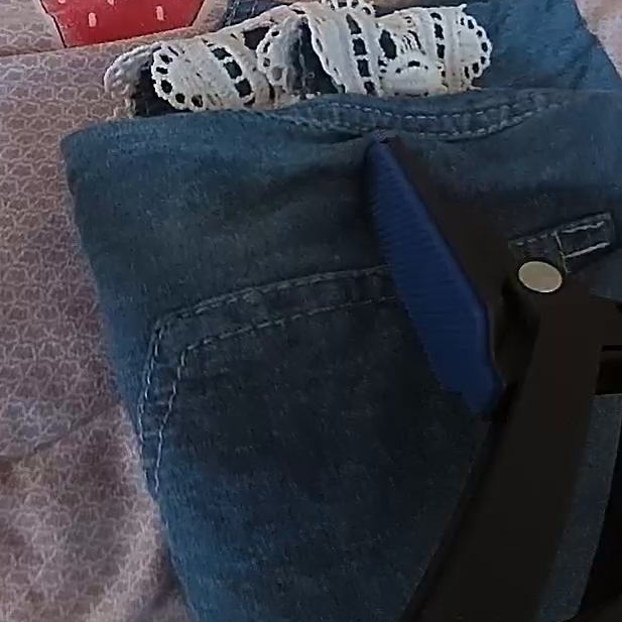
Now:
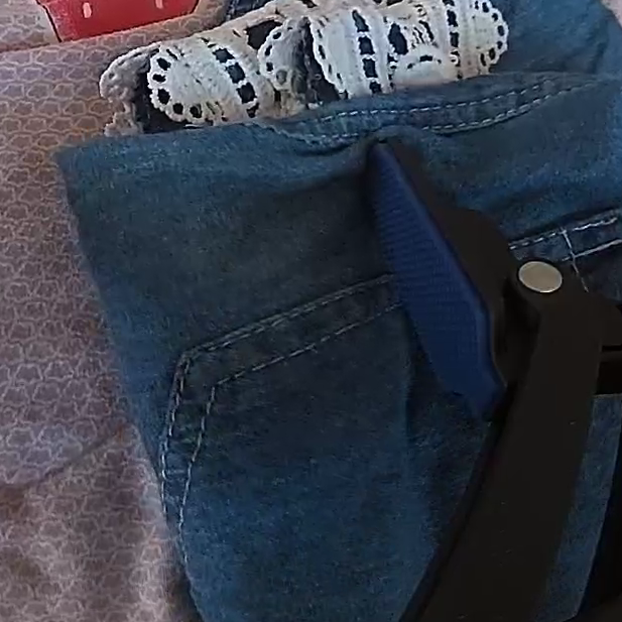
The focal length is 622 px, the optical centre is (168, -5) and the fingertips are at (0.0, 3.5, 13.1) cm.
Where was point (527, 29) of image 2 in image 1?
[510, 48]
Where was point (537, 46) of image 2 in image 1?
[519, 65]
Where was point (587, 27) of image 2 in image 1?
[570, 50]
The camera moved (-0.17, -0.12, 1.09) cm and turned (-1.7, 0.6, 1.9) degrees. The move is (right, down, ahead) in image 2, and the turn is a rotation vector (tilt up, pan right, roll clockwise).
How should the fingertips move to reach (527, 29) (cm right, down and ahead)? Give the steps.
Match in image 1: (510, 48)
Lens distortion: too large to triangulate
Depth ≈ 14.9 cm
Right of the camera ≈ 9.8 cm
Down from the camera ≈ 0.9 cm
Offset = (right, down, depth) − fingertips = (9.8, 0.9, 14.9) − (0.0, 3.5, 13.1) = (9.8, -2.6, 1.8) cm
If I closed now, would that point be between the fingertips? no
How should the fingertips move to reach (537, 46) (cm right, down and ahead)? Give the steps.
Match in image 1: (519, 65)
Lens distortion: too large to triangulate
Depth ≈ 14.7 cm
Right of the camera ≈ 10.0 cm
Down from the camera ≈ 1.4 cm
Offset = (right, down, depth) − fingertips = (10.0, 1.4, 14.7) − (0.0, 3.5, 13.1) = (10.0, -2.1, 1.6) cm
If I closed now, would that point be between the fingertips? no
